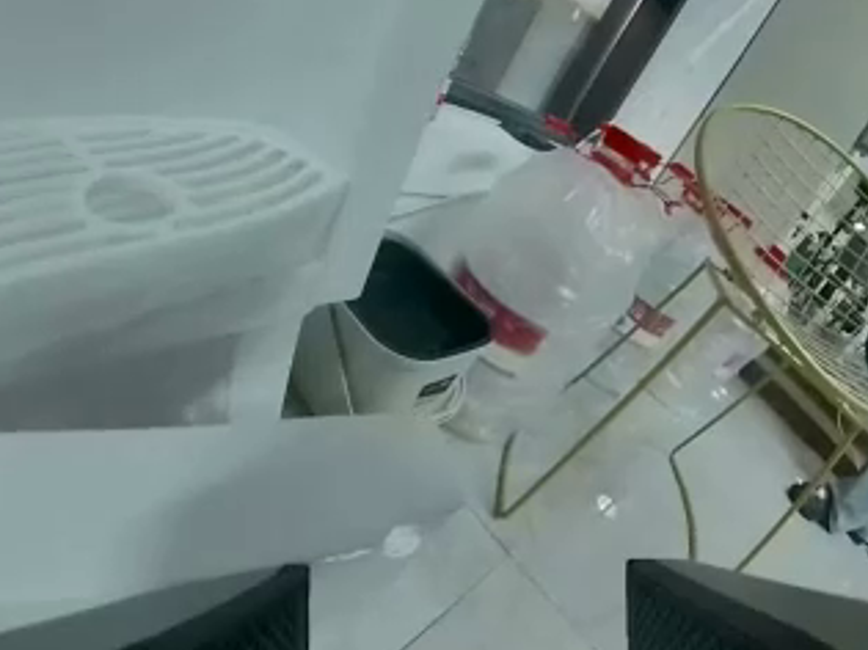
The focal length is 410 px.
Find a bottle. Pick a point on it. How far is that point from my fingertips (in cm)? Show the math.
Where the fingertips would meet: pixel (494, 558), depth ≈ 11.0 cm
Bottle: pixel (552, 252), depth ≈ 51.1 cm
Ahead = object depth - fingertip depth = 51.1 - 11.0 = 40.1 cm
Right of the fingertips ≈ 10.2 cm
Down from the fingertips ≈ -20.1 cm
Straight-line distance = √(ahead² + right² + down²) = √(40.1² + 10.2² + (-20.1)²) = 46.0 cm
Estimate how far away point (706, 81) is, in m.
1.018
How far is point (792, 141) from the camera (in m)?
0.931
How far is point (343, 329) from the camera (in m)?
0.454
